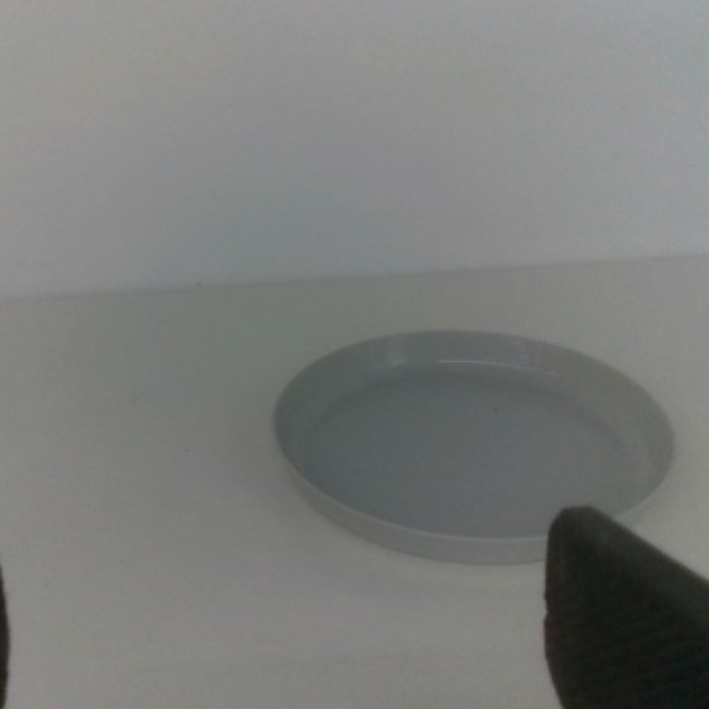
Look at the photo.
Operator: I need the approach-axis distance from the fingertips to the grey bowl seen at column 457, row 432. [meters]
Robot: 0.305
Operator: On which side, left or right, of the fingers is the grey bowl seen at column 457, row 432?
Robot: right
